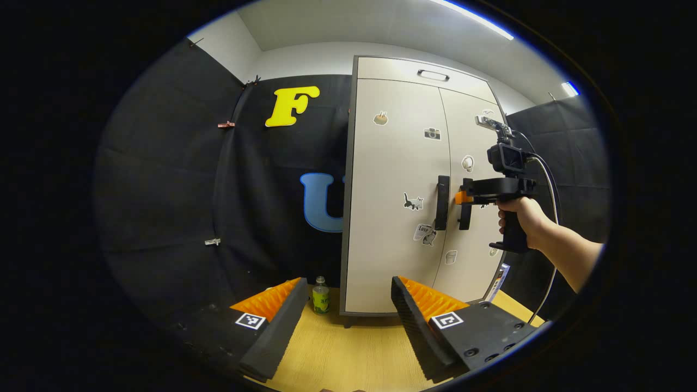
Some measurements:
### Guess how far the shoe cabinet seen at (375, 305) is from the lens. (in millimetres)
The shoe cabinet seen at (375, 305) sits about 435 mm away.

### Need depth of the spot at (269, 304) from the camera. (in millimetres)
90 mm.

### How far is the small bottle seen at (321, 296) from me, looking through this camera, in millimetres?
The depth is 568 mm.

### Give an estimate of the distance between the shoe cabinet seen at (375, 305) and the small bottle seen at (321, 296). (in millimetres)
Estimated: 239 mm.

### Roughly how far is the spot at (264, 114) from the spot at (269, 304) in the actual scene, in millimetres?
Roughly 1029 mm in a straight line.

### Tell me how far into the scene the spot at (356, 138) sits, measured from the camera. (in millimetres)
Looks like 413 mm.

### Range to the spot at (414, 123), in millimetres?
401 mm.

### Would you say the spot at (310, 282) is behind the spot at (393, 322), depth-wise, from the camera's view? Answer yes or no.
Yes.

